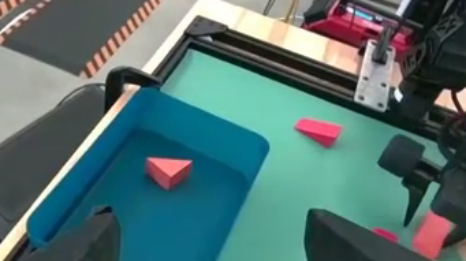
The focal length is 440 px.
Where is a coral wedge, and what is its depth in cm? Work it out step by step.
Position in the image: (170, 172)
Endpoints: (146, 172), (189, 174)
Size in pixels = sqrt((189 - 146)^2 + (174 - 172)^2) = 43 px
Physical size: about 5.5 cm
Depth = focal length * physical size / size in pixels = 440 * 5.5 / 43 = 56.3 cm
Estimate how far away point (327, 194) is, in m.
0.583
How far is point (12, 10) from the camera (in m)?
2.092
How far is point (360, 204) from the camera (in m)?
0.579
